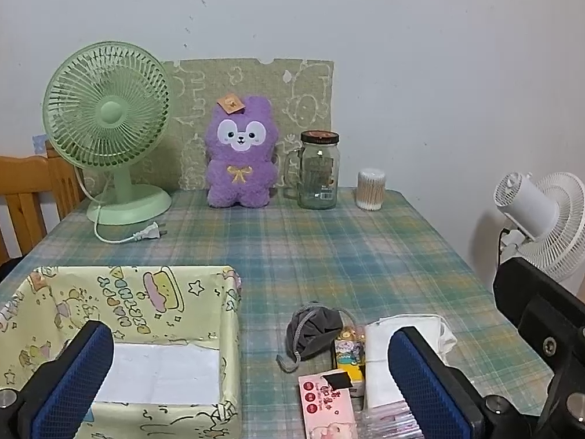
Question: how long the purple plush located at [239, 140] in real life
Answer: About 0.183 m

Question: Measure the purple plush located at [239, 140] to the green desk fan located at [107, 98], straight line.
Answer: About 0.260 m

Question: Quick one: is the purple plush located at [239, 140] under 0.2 m wide? Reply YES or NO.
Answer: YES

Question: please estimate depth for the purple plush located at [239, 140]
Answer: About 0.658 m

Question: What distance is the grey drawstring pouch located at [313, 328] from the camera at?
Answer: About 0.321 m

